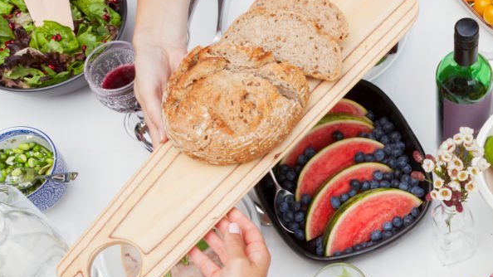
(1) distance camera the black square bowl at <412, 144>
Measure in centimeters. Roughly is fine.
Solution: 133 cm
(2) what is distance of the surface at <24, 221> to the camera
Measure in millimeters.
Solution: 1350 mm
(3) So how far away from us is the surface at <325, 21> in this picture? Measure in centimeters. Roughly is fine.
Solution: 132 cm
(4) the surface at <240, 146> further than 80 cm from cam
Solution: yes
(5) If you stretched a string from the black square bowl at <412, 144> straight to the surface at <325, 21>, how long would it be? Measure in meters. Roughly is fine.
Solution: 0.20 m
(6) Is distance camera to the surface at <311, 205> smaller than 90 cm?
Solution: no
